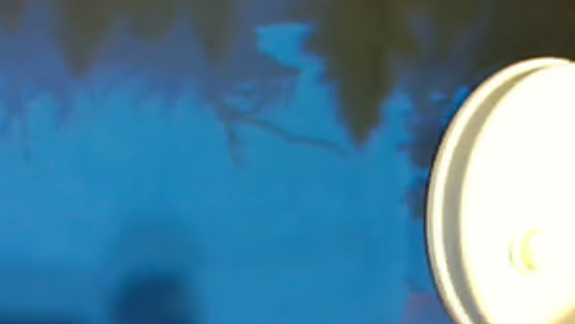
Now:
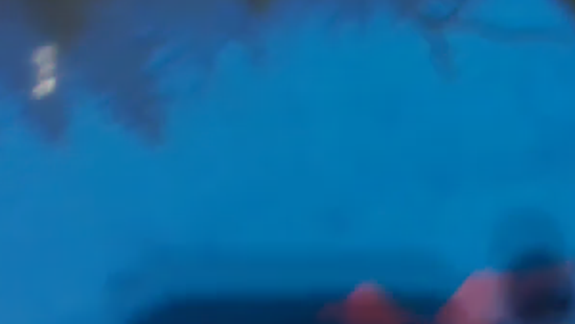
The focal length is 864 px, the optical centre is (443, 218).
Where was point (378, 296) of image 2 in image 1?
out of view
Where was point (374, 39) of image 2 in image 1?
[173, 120]
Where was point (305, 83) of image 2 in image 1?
[99, 146]
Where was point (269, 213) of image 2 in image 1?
[35, 259]
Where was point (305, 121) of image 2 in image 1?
[91, 180]
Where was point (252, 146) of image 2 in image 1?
[33, 194]
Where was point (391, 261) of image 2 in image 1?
[144, 322]
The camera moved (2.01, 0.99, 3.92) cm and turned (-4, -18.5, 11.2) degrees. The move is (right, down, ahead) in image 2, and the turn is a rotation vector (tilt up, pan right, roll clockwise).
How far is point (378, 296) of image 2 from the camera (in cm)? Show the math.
Same point in image 1: out of view, so can't triangulate
Estimated depth: about 27.0 cm
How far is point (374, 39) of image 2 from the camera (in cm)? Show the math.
Same point in image 1: (173, 120)
Lens distortion: small
Corrected for the turn = (173, 120) rotated by (4, 18.5, -11.2) degrees = (439, 90)
Shift in x = 439 - 374 = 65 px
Pixels from centre = 439 - 443 = -4 px
Depth = (focal length * move right - pixels from centre * move ahead) / shift = (864 * 2.01 - (-4) * 3.92) / 65 = (1736.64 - (-15.68)) / 65 = 1752.32 / 65 = 27.0 cm
